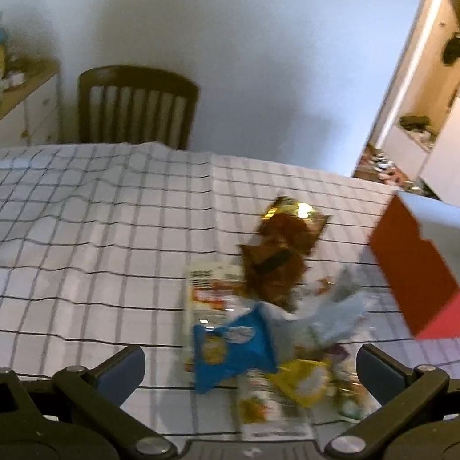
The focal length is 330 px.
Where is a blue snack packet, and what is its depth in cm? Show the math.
Location: (236, 348)
Opposite edges: (194, 358), (269, 337)
Apparent size = sqrt((269 - 194)**2 + (358 - 337)**2) = 78 px
Physical size ~ 7.2 cm
Distance from the camera = focal length * physical size / apparent size = 330 * 7.2 / 78 = 30.5 cm
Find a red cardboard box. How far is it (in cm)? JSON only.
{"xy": [451, 241], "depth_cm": 57.9}
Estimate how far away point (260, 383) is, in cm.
30.5
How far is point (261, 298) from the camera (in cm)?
39.1
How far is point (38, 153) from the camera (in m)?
0.509
